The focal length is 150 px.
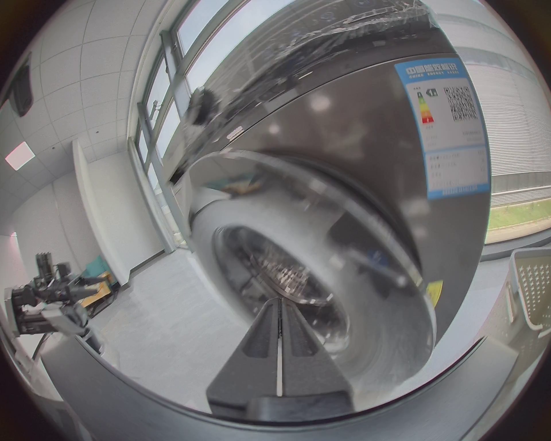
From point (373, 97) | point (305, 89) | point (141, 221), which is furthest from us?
point (141, 221)

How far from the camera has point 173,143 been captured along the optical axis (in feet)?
0.884

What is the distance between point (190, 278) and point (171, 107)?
1956mm

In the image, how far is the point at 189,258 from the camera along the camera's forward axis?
2.099 m

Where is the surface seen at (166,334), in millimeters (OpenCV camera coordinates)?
(-761, 793, 720)

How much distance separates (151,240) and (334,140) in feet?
13.654

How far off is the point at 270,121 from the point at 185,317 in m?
1.275

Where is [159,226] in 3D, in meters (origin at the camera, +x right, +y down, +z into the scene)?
(-2.506, 0.137, 2.726)

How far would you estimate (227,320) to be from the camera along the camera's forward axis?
76.2cm

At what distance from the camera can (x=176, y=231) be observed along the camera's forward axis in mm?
2816

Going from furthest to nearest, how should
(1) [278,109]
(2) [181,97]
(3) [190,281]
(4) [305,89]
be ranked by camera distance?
(3) [190,281]
(2) [181,97]
(1) [278,109]
(4) [305,89]

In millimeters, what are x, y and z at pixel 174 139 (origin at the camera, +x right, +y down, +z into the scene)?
(-225, -179, 265)

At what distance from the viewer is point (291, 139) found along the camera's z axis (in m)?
0.136

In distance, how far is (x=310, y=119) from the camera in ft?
0.383

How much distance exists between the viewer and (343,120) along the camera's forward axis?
0.337 feet

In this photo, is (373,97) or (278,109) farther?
(278,109)

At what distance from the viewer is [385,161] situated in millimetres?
99

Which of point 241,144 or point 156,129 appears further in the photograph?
point 156,129

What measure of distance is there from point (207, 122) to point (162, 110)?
6.971 ft

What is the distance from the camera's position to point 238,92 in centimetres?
13.1

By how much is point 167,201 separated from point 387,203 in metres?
2.739

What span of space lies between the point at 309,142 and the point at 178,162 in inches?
10.81

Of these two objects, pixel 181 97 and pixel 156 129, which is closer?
pixel 181 97
